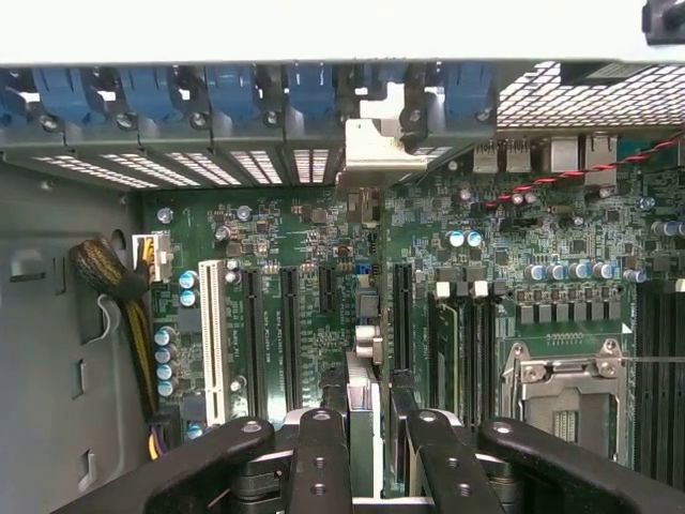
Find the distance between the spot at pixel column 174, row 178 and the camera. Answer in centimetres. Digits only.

18

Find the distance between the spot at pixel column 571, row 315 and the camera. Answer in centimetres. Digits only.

23

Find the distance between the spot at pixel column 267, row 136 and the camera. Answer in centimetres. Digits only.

12

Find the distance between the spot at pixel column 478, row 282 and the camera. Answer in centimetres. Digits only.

22

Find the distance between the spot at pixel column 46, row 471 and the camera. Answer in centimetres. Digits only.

14

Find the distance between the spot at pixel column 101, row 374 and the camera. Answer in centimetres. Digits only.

18

